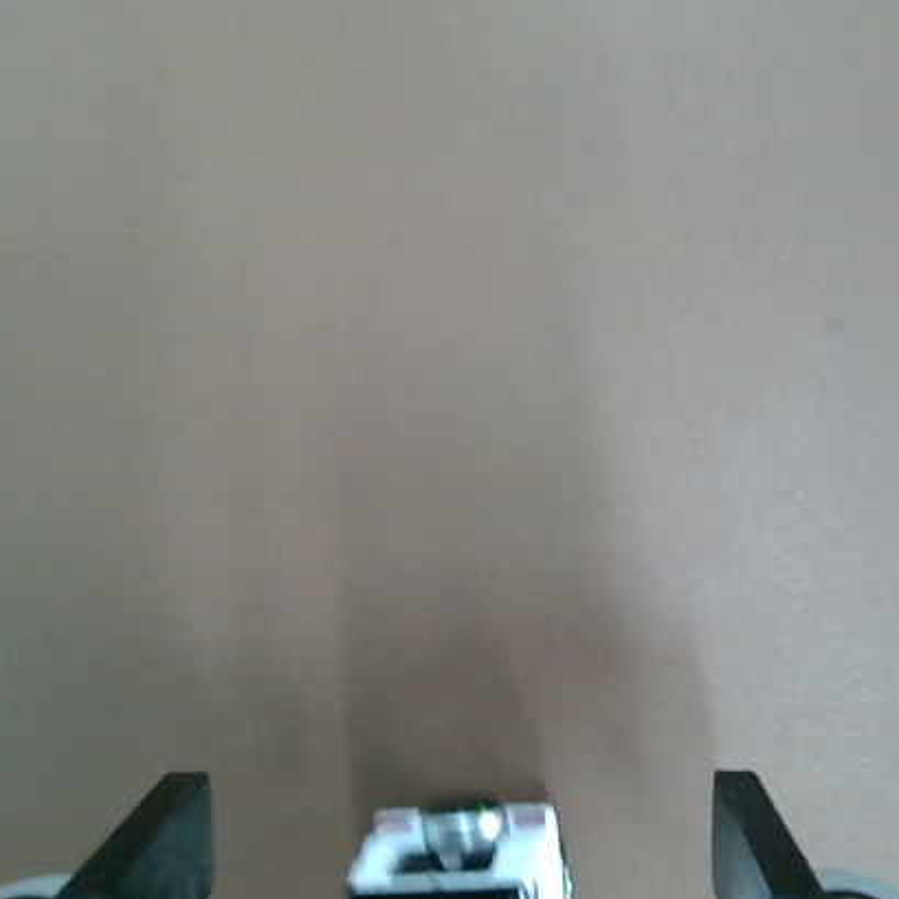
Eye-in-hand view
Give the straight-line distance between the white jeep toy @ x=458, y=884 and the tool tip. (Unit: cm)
around 3.1 cm

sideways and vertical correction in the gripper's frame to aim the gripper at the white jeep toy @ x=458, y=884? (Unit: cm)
left 0.2 cm, down 2.8 cm

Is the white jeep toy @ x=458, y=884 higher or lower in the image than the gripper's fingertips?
lower

